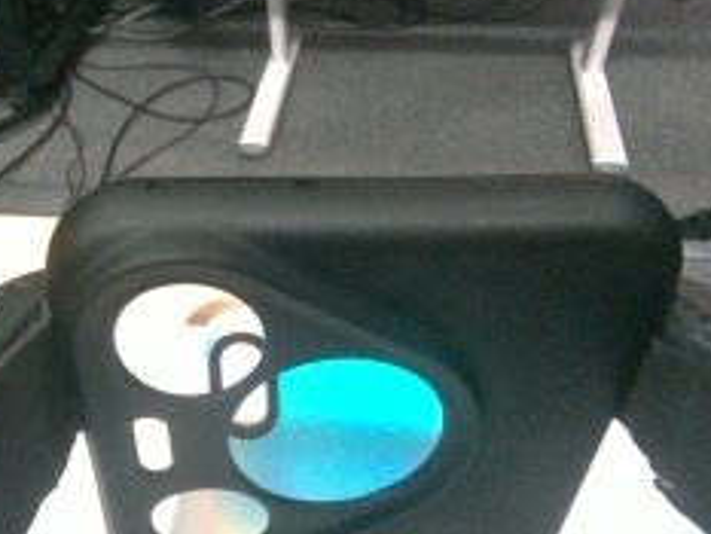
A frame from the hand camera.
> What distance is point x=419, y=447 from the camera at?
9.0 cm
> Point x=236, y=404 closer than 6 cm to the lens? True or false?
false
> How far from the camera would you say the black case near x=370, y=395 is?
8.6 cm
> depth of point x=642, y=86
164.5 cm
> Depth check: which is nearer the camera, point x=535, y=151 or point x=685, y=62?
point x=535, y=151
